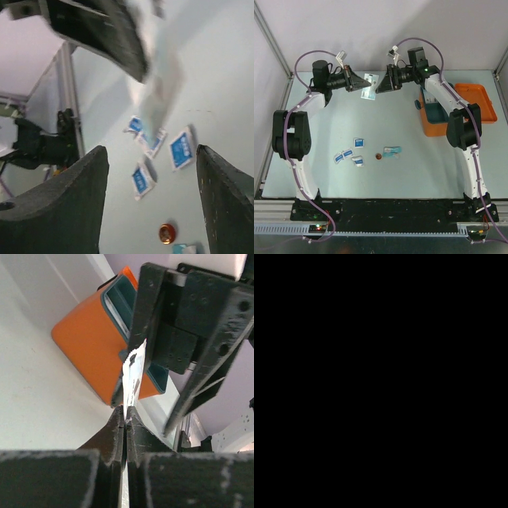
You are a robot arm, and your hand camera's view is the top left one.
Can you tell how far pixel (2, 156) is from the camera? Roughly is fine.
22 inches
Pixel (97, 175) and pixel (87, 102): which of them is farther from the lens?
pixel (87, 102)
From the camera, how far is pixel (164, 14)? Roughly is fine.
19 inches
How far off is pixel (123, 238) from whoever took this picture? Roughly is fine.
19 inches
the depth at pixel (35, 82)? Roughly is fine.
36 inches
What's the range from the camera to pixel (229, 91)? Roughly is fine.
14 inches
